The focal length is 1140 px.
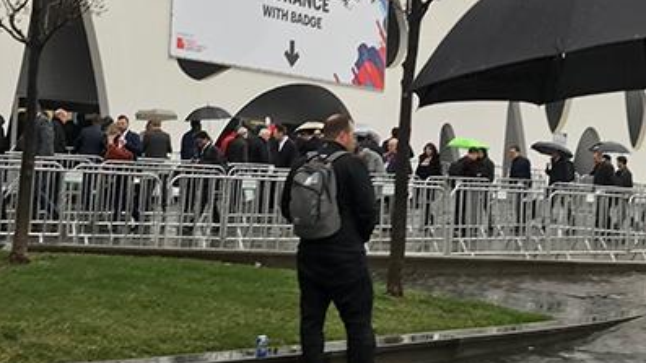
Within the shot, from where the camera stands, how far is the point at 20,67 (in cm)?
2203

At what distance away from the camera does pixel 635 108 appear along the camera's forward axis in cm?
5255

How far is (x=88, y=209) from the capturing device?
47.4 ft

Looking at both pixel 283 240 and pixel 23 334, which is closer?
pixel 23 334

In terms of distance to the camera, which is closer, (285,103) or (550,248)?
(550,248)

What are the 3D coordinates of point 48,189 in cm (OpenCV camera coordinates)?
(-345, 10, 1428)

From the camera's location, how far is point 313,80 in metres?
29.5

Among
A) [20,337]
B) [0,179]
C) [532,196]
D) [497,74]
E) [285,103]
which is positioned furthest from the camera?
[285,103]

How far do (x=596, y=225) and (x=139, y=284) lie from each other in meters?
10.6

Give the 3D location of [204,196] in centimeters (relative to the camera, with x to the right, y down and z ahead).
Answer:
(-153, 19, 1466)

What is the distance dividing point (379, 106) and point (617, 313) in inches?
787

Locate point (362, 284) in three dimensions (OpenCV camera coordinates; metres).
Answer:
(0.26, 0.69, 7.74)

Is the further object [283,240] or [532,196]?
[532,196]

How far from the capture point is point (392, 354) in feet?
30.5

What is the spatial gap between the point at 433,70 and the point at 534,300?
10.2 meters

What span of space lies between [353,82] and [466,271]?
15.2 meters

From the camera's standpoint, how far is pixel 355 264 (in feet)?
25.4

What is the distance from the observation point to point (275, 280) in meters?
12.0

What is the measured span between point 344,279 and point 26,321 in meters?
2.52

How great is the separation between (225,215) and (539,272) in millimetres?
5550

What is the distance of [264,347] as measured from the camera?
8.28 meters

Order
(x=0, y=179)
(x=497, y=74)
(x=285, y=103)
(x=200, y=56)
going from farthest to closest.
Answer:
(x=285, y=103) > (x=200, y=56) > (x=0, y=179) > (x=497, y=74)

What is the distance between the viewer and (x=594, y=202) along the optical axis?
63.2 ft
